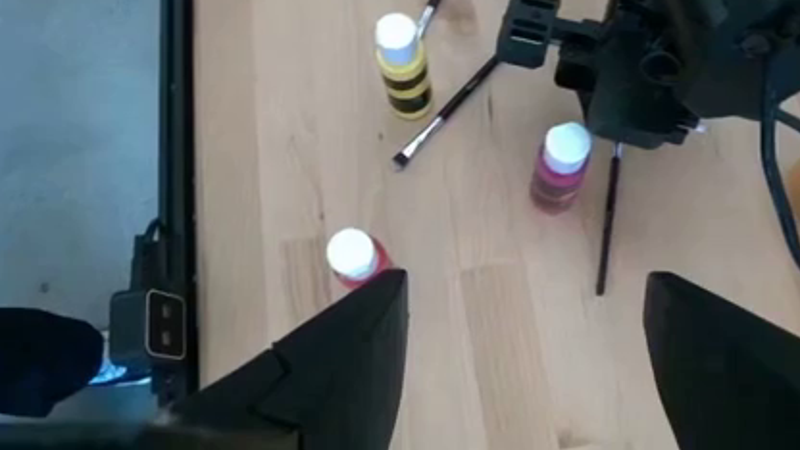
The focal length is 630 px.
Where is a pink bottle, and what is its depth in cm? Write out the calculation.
Location: (358, 260)
Endpoints: (333, 268), (378, 241)
Apparent size = √((378 - 333)² + (268 - 241)²) = 52 px
Physical size ≈ 2.9 cm
Distance from the camera = focal length × physical size / apparent size = 630 × 2.9 / 52 = 35.1 cm
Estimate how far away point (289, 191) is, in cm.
47.6
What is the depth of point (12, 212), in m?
1.35
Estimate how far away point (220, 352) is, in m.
0.44
